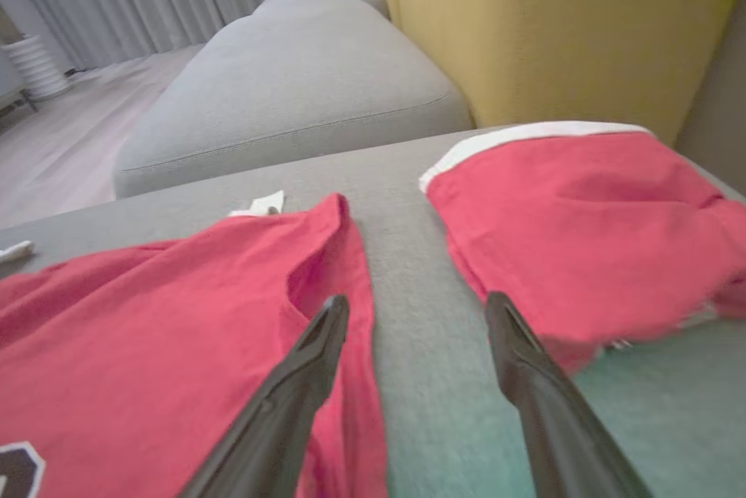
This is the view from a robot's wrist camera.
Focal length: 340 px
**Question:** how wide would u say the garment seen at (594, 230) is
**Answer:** approximately 15.6 cm

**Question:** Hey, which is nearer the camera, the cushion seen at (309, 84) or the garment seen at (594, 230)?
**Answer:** the garment

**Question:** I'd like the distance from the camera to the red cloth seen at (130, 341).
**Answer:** approximately 17.4 cm

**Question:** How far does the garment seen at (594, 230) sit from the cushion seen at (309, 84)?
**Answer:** approximately 51.5 cm

